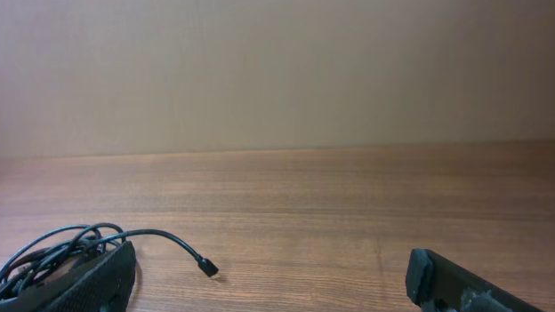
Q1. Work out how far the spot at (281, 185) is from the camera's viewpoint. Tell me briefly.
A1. Relative to the camera, the spot at (281, 185) sits at a depth of 50.5 cm.

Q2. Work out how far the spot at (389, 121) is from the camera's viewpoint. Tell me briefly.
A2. Relative to the camera, the spot at (389, 121) sits at a depth of 59.4 cm.

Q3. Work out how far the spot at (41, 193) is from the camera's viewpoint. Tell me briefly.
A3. Relative to the camera, the spot at (41, 193) sits at a depth of 55.8 cm.

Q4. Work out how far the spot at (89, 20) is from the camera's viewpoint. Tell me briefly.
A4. Relative to the camera, the spot at (89, 20) sits at a depth of 57.4 cm.

